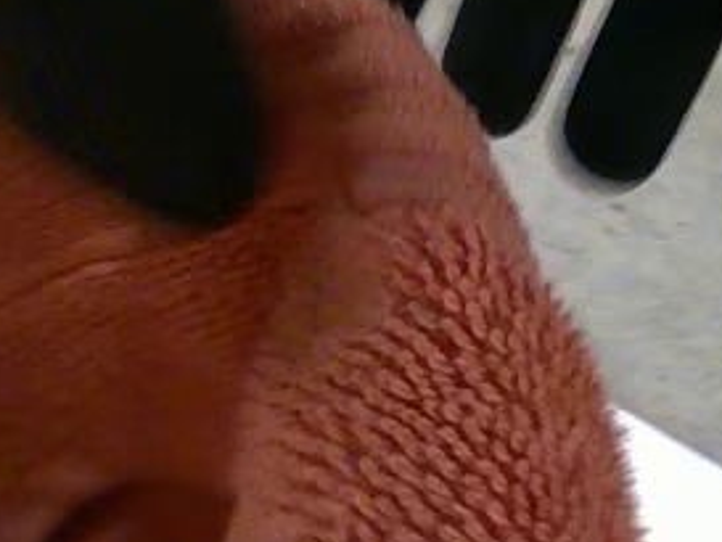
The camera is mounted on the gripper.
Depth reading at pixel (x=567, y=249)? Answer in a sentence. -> As far as I can tell, pixel (x=567, y=249) is 51 cm from the camera.
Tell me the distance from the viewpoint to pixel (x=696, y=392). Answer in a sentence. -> The scene depth at pixel (x=696, y=392) is 50 cm.
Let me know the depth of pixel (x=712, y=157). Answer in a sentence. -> Relative to the camera, pixel (x=712, y=157) sits at a depth of 47 cm.
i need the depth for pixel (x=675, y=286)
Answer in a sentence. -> Pixel (x=675, y=286) lies at roughly 49 cm from the camera.
